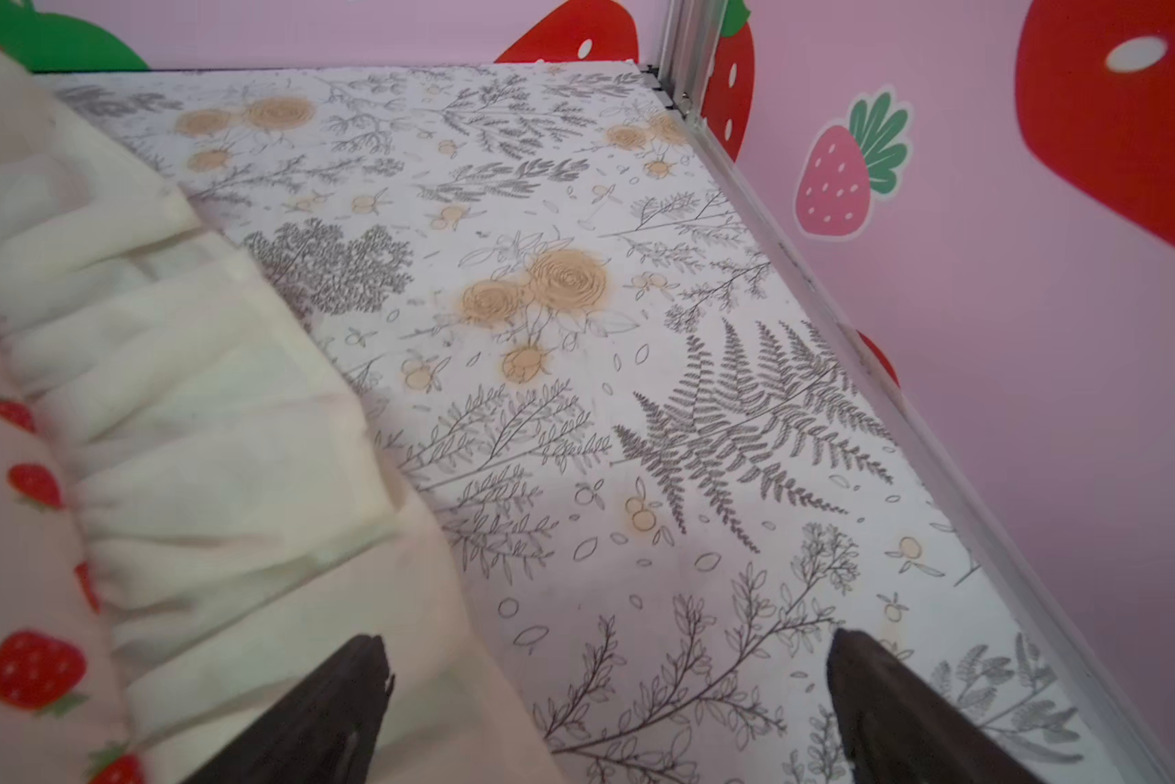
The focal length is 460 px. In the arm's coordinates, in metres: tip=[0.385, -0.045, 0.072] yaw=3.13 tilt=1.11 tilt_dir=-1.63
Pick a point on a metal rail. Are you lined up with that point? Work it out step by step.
Metal rail: at (880, 412)
Spot straight below the gripper: (586, 704)
Gap right in the image ~ 0.142 m
Gap up in the image ~ 0.120 m
Image right, in the arm's axes = (cos(yaw), sin(yaw)) = (cos(3.13), sin(3.13)) = (-1.000, 0.012)
Image up, in the arm's axes = (-sin(yaw), cos(yaw)) = (-0.012, -1.000)
Move = gap right * image right + gap up * image up = 0.142 * (-1.000, 0.012) + 0.120 * (-0.012, -1.000) = (-0.143, -0.118) m
Goal = tip + move = (0.385, -0.045) + (-0.143, -0.118) = (0.242, -0.163) m
Distance to move = sqrt((-0.143)**2 + (-0.118)**2) = 0.185 m
Lined up (within 0.02 m)? 0.185 >= 0.02, so no
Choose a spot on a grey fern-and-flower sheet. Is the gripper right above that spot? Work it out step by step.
Grey fern-and-flower sheet: at (666, 356)
Spot straight below the gripper: (586, 704)
Gap right in the image ~ 0.033 m
Gap up in the image ~ 0.136 m
Image right, in the arm's axes = (cos(yaw), sin(yaw)) = (cos(3.13), sin(3.13)) = (-1.000, 0.012)
Image up, in the arm's axes = (-sin(yaw), cos(yaw)) = (-0.012, -1.000)
Move = gap right * image right + gap up * image up = 0.033 * (-1.000, 0.012) + 0.136 * (-0.012, -1.000) = (-0.035, -0.136) m
Goal = tip + move = (0.385, -0.045) + (-0.035, -0.136) = (0.350, -0.181) m
Distance to move = sqrt((-0.035)**2 + (-0.136)**2) = 0.140 m
Lined up (within 0.02 m)? 0.140 >= 0.02, so no
